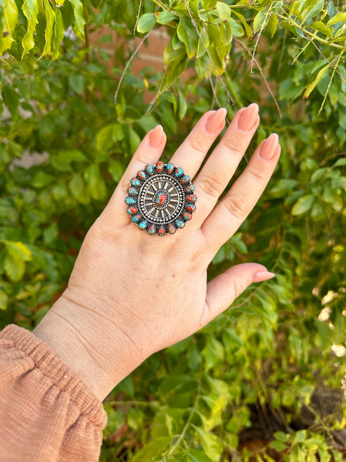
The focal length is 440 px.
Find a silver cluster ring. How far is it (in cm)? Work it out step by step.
Location: (161, 198)
Edges: (151, 234), (169, 162)
Span in the image = sqrt((169 - 151)**2 + (234 - 162)**2) = 74 px
Physical span ~ 4.3 cm
Distance = focal length * physical span / span in the image = 440 * 4.3 / 74 = 25.6 cm
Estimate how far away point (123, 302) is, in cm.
24.4
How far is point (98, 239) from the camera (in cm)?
25.4
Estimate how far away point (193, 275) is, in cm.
25.9
